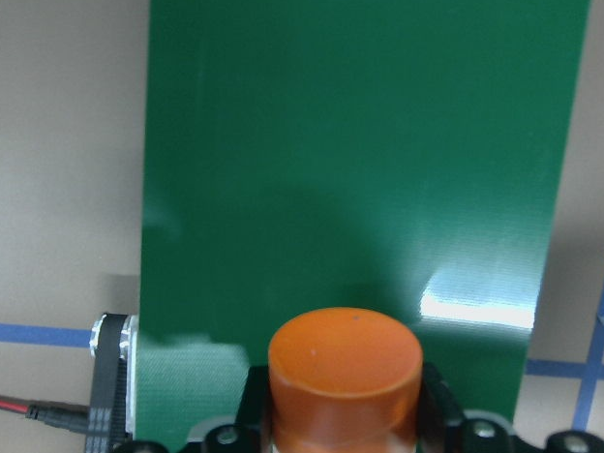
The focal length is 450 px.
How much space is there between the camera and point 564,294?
0.820 ft

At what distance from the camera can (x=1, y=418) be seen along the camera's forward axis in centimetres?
24.1

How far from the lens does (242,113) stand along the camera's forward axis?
6.05 inches

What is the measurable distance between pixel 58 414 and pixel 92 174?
0.421ft

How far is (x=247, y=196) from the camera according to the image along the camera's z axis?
15.8 centimetres

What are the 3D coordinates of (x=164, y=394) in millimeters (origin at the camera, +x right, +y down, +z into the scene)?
(-52, 63, 168)

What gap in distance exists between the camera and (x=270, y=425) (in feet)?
0.455

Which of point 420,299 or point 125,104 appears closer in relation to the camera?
point 420,299

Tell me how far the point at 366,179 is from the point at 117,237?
138mm

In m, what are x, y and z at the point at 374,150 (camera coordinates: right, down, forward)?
(0.025, -0.027, 0.158)

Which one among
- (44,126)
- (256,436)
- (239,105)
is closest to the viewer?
(256,436)

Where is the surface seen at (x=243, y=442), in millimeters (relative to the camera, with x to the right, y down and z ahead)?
(-15, 54, 111)

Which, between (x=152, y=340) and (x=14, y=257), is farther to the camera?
(x=14, y=257)

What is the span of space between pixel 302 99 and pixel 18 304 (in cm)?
18.5

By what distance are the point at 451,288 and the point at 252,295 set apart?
7.4cm

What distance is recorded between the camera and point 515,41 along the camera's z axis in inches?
6.08

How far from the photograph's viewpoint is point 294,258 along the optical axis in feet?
0.533

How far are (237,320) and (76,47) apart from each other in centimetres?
15.3

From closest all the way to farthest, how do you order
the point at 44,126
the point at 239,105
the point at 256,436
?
the point at 256,436 < the point at 239,105 < the point at 44,126

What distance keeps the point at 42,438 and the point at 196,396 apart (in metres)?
0.138

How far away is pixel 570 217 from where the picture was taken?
0.796 ft

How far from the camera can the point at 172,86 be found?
151mm
